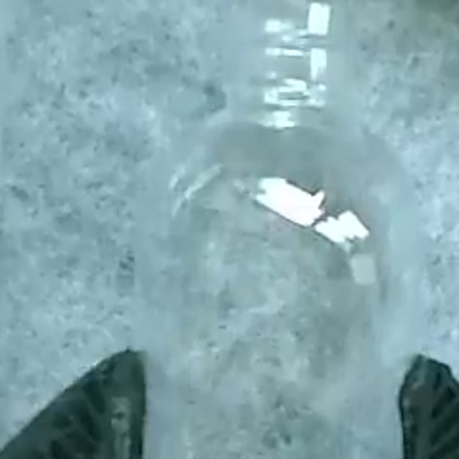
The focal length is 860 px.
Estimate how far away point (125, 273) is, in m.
0.130
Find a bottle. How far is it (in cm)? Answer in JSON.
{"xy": [248, 239], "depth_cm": 12.3}
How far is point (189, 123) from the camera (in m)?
0.127
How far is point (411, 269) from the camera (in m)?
0.127
